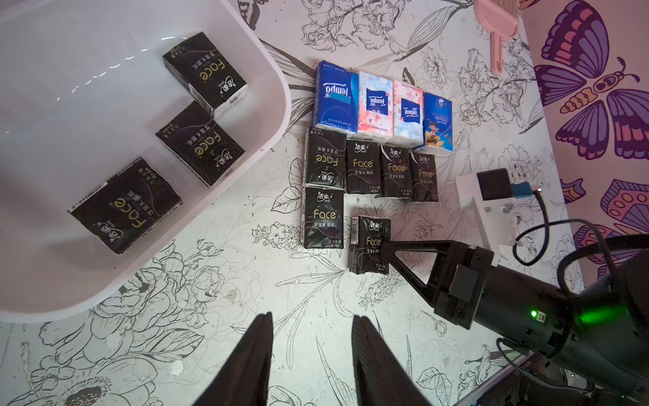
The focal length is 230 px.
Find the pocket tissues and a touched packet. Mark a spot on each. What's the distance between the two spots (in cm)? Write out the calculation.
Pocket tissues: pixel (362, 166), depth ≈ 27.2 cm
Touched packet: pixel (369, 243), depth ≈ 26.5 cm
Offset across the image ≈ 8.5 cm
Depth offset = 27.2 - 26.5 = 0.7 cm
Distance = √(offset across the image² + depth offset²) = √(8.5² + 0.7²) = 8.5 cm
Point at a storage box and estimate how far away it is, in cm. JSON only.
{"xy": [69, 105], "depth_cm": 19.7}
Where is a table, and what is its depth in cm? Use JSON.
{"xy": [315, 287], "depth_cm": 26.1}
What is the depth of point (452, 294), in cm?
20.0
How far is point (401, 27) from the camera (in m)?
0.35
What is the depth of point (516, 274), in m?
0.21
